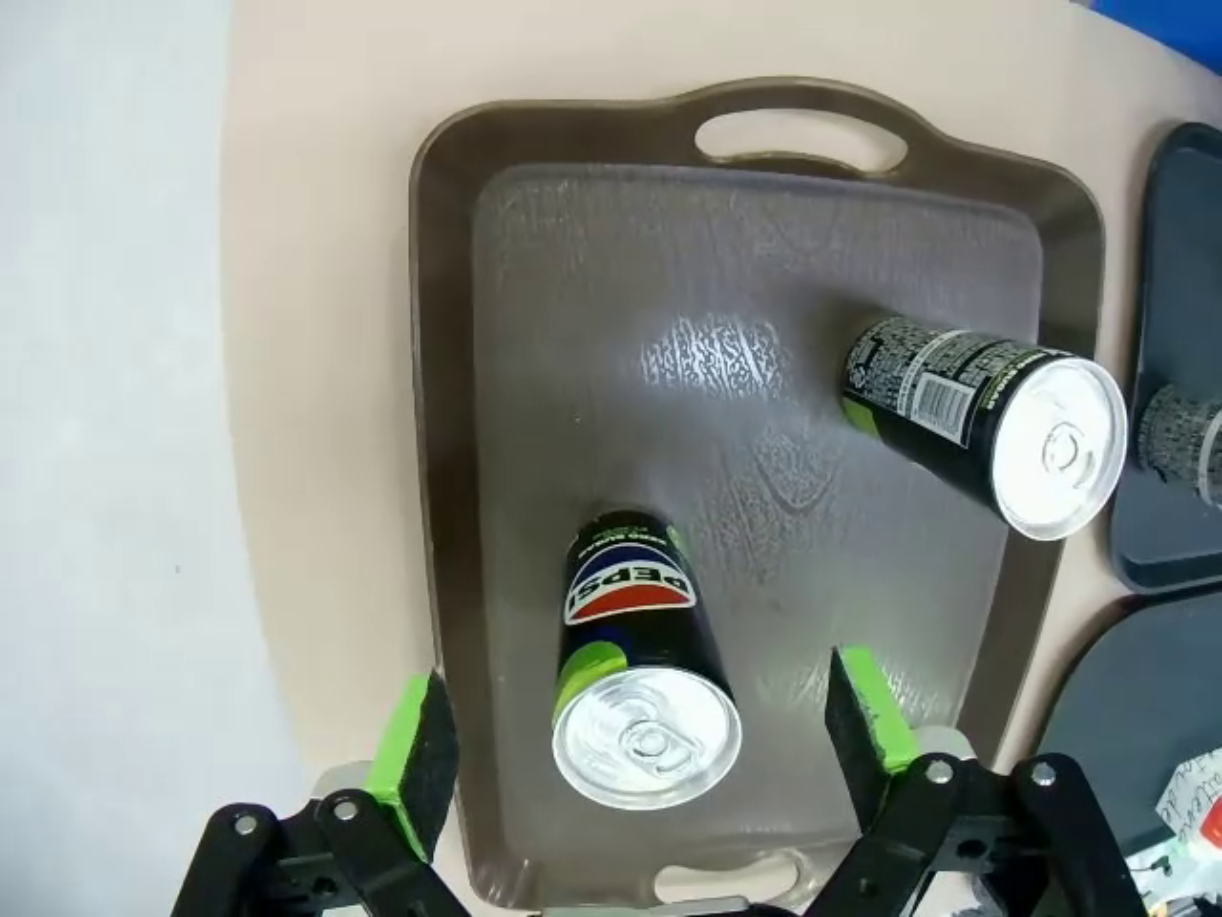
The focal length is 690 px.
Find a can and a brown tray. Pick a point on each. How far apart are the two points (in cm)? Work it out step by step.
Can: at (646, 726), depth ≈ 17.9 cm
Brown tray: at (634, 300), depth ≈ 26.0 cm
Offset across the image ≈ 13.4 cm
Depth offset = 26.0 - 17.9 = 8.1 cm
Distance = √(offset across the image² + depth offset²) = √(13.4² + 8.1²) = 15.7 cm
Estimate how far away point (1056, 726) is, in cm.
35.0
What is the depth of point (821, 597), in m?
0.304
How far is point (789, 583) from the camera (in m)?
0.300
